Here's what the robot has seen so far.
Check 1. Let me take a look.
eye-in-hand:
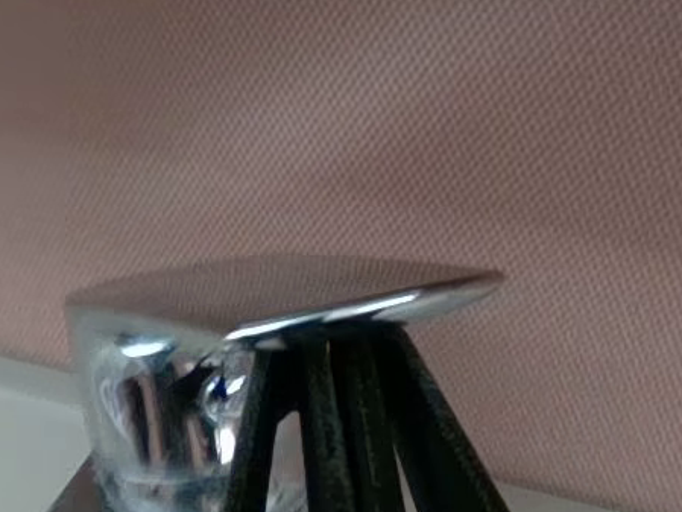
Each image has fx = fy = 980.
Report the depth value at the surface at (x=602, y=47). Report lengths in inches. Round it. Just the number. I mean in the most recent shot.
8

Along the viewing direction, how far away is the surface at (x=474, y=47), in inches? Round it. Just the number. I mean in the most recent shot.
8

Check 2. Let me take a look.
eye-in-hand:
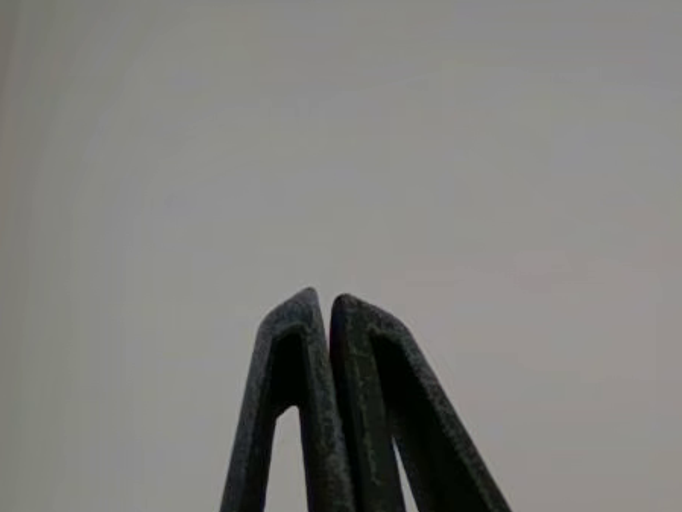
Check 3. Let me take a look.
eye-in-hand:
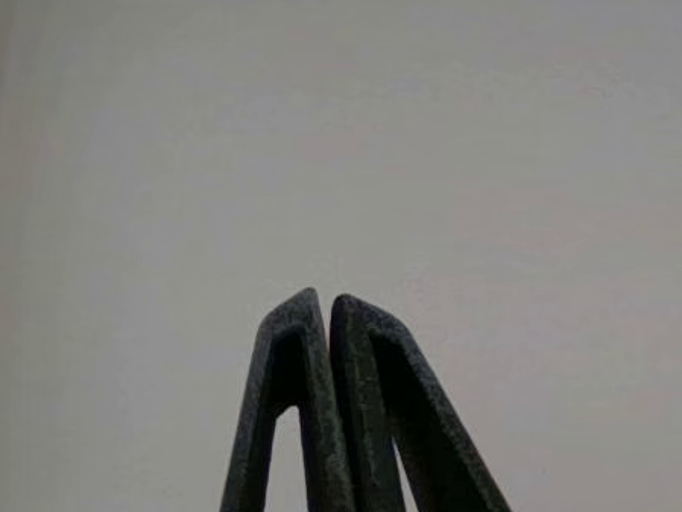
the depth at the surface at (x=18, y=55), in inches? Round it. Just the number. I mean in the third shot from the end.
9

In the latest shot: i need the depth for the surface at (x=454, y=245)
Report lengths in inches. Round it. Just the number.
10

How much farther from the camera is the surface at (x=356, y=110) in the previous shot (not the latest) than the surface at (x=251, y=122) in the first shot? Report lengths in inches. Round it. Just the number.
3

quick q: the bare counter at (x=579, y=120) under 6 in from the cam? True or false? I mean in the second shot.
False

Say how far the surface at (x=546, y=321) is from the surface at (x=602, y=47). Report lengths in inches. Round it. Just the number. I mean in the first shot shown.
2

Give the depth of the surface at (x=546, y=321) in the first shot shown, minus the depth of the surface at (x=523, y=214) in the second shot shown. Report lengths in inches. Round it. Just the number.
-2

